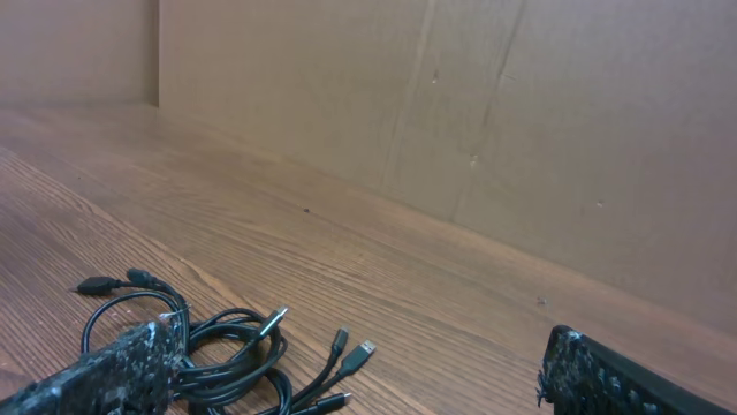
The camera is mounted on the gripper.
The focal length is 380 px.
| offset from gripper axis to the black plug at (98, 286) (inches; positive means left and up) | 10.0, -5.6 |
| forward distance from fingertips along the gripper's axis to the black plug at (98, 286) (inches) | 8.3 |
